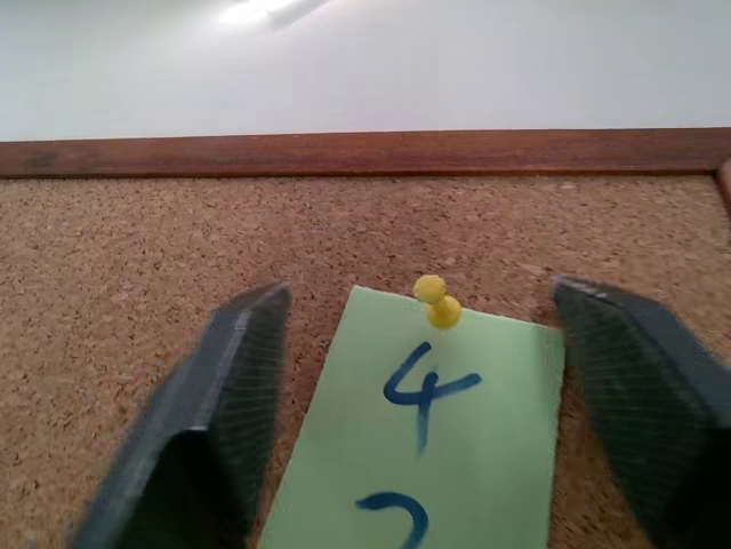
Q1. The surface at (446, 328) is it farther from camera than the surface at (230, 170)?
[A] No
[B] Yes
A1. A

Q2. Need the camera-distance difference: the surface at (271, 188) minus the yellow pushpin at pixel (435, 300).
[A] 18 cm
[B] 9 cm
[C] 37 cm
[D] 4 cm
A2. D

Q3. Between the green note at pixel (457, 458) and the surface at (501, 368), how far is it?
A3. 2 cm

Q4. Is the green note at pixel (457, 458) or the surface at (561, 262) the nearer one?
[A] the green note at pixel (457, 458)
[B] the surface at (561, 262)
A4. A

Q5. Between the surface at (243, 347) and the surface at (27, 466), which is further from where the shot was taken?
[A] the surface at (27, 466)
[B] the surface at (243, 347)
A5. A

